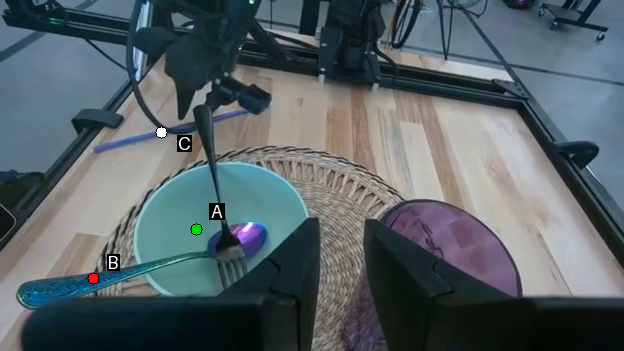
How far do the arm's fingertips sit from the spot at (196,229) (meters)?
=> about 0.248m
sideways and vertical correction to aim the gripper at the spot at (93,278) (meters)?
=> left 0.156m / down 0.079m
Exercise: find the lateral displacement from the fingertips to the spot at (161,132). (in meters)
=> left 0.233m
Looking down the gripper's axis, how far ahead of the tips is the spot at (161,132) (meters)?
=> about 0.360m
